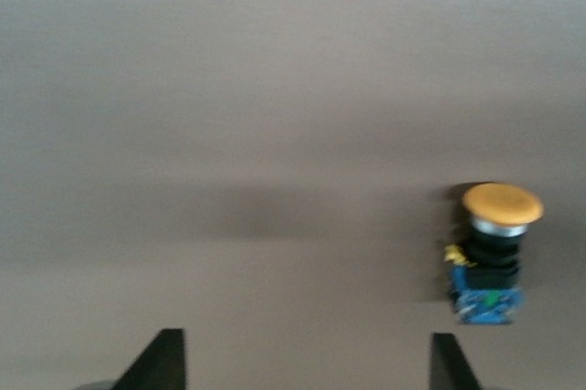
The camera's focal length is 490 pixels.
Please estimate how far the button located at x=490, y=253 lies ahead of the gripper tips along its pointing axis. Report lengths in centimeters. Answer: Roughly 9.3 cm.
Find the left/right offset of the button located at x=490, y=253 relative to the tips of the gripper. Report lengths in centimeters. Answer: Looks like 9.1 cm to the right.
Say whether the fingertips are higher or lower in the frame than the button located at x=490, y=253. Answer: The fingertips are lower in the frame.
